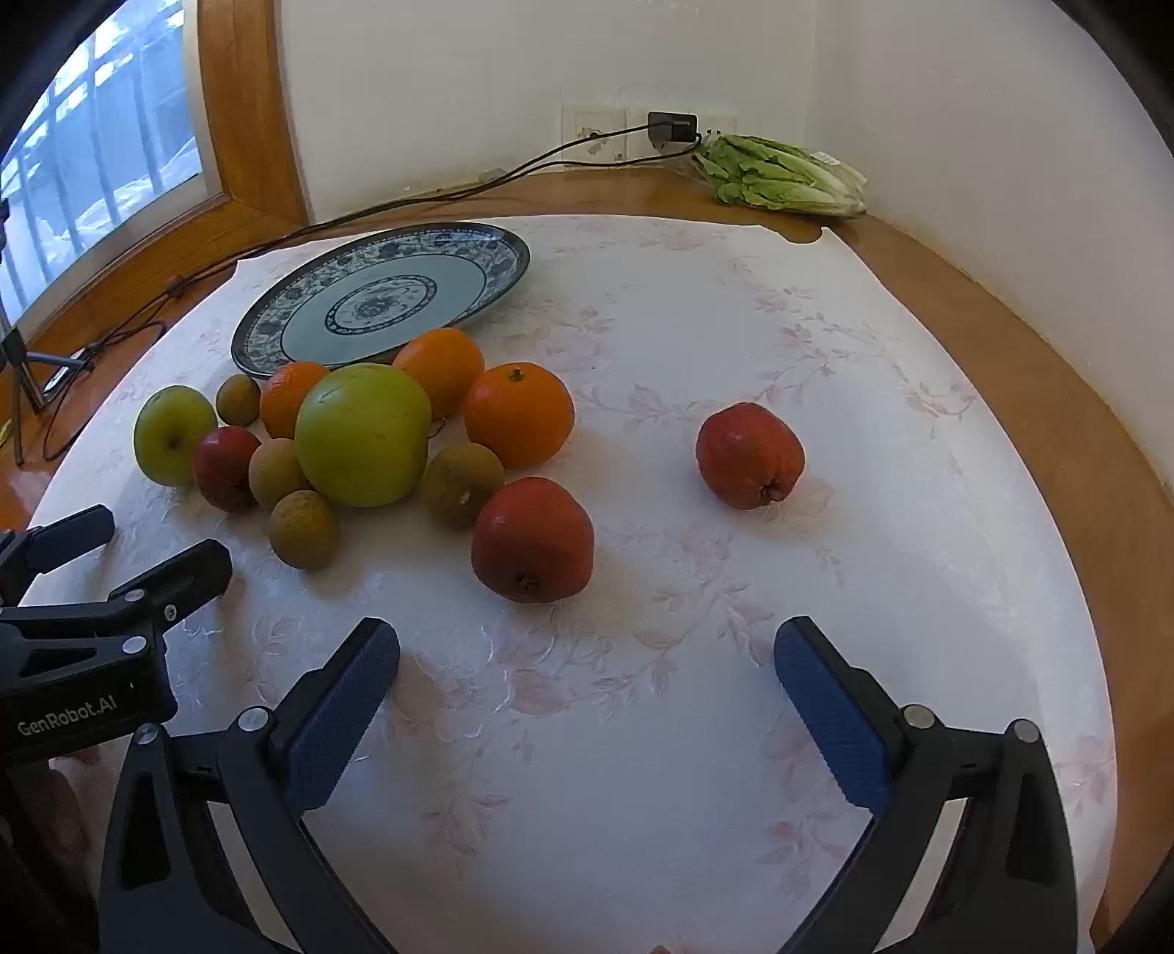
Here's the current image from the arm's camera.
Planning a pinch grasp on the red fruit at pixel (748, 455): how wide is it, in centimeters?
3.4 cm
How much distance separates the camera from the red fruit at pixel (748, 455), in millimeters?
125 mm
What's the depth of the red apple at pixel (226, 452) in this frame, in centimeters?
12.2 cm
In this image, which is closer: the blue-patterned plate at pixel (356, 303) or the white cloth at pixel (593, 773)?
the white cloth
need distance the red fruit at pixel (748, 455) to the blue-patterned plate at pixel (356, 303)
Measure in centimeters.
23.0 cm
